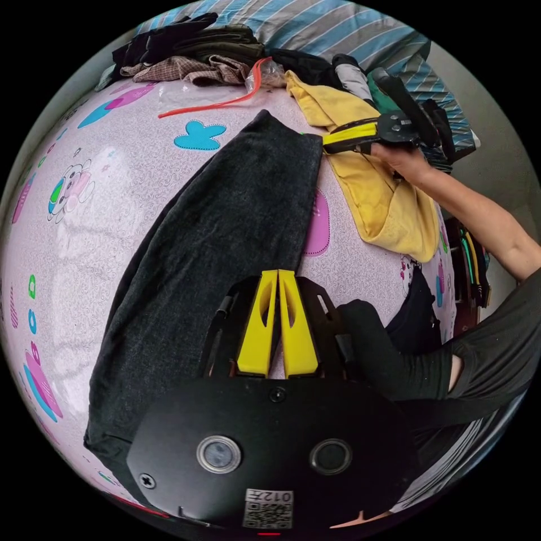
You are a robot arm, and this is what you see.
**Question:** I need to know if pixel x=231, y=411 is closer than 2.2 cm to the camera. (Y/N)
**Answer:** N.

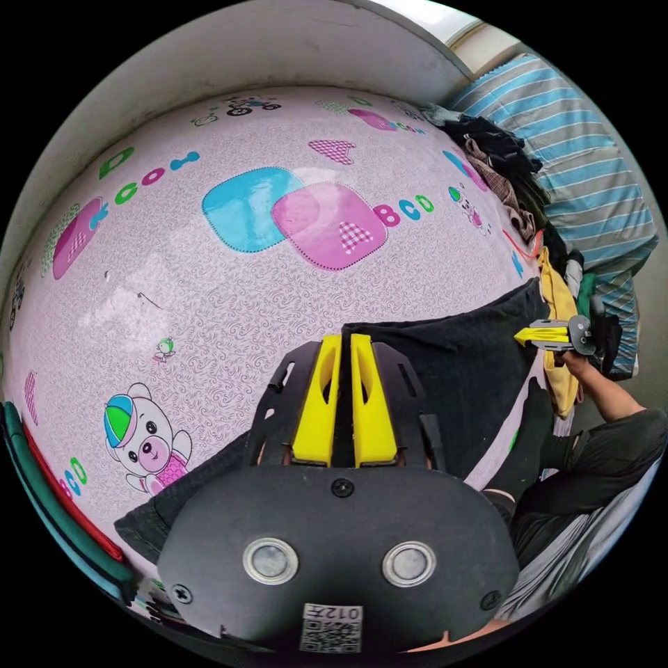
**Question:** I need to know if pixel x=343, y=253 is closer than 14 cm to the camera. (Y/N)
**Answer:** N.

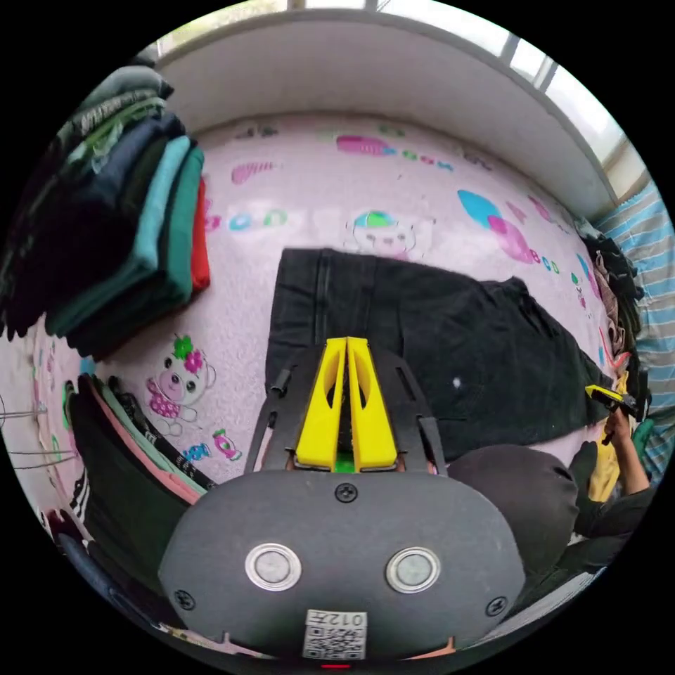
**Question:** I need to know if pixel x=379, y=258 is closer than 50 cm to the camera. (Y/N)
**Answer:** Y.

